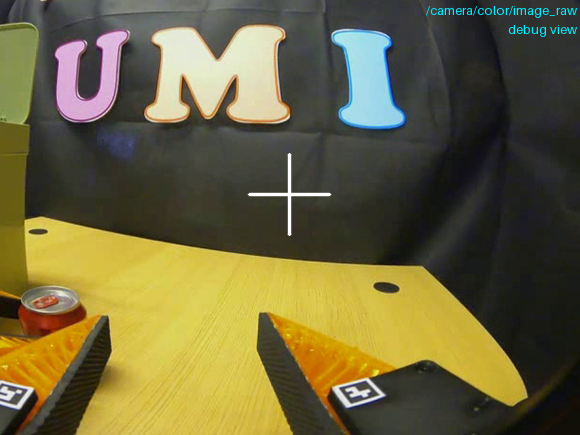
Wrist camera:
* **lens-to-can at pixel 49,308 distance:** 178 millimeters.
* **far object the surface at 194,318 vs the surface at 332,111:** The surface at 332,111.
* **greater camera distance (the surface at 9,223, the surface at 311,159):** The surface at 311,159.
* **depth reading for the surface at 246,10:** 611 millimeters.
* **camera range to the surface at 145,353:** 308 millimeters.
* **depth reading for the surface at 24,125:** 251 millimeters.
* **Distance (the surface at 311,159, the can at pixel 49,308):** 631 millimeters.
